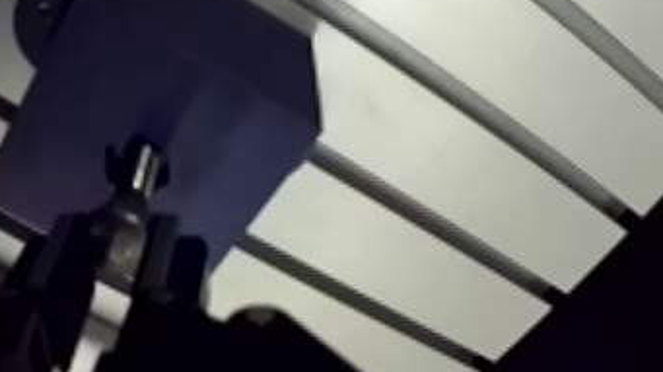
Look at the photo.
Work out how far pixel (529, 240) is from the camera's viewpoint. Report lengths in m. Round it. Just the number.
0.31
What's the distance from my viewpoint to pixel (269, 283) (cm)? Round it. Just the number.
32
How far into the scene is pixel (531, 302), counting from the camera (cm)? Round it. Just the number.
33
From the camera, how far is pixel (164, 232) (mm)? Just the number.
162
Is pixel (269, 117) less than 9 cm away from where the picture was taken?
No
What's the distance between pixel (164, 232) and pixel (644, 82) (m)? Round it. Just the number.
0.21
